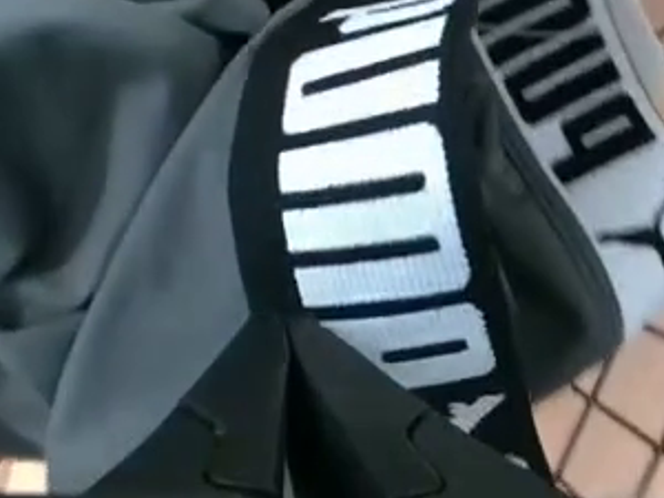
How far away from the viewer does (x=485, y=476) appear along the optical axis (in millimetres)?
64

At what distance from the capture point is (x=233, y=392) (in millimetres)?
77

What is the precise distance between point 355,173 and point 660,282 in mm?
108

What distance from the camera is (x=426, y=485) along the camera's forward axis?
0.201ft

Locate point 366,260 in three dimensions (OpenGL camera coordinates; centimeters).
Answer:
(0.5, -0.2, -10.8)

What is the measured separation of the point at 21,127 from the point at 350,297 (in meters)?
0.06

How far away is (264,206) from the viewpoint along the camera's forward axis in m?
0.11

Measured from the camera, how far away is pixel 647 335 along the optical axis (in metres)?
0.26

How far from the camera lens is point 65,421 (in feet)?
0.40

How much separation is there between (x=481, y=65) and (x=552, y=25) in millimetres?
21

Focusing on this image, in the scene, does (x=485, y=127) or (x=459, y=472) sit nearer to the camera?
(x=459, y=472)

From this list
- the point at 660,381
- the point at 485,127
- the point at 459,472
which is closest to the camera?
the point at 459,472

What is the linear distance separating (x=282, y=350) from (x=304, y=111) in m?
0.04

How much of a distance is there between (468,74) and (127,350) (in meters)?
0.07

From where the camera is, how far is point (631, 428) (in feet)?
0.85

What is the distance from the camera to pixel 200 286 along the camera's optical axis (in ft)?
0.38

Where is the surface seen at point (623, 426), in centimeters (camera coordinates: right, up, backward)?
(9.6, -6.0, -26.0)

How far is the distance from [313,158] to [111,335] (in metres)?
0.04

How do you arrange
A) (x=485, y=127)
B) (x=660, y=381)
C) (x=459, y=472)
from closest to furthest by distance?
(x=459, y=472)
(x=485, y=127)
(x=660, y=381)

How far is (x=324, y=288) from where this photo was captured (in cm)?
10.9

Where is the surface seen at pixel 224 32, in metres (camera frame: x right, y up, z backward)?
(-0.019, 0.038, -0.125)

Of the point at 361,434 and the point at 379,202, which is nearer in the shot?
the point at 361,434
